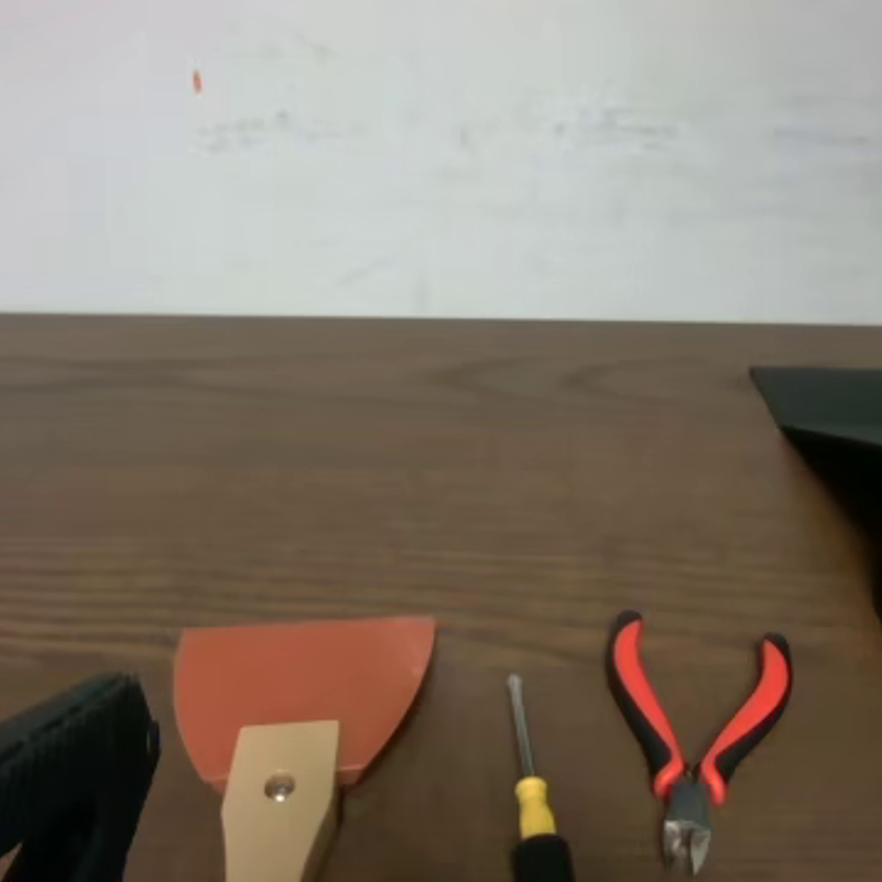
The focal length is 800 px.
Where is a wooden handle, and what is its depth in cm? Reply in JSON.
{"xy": [280, 792], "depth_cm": 25.7}
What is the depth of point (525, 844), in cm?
24.4
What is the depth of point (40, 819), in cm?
7.6
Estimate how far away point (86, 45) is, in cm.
56.7
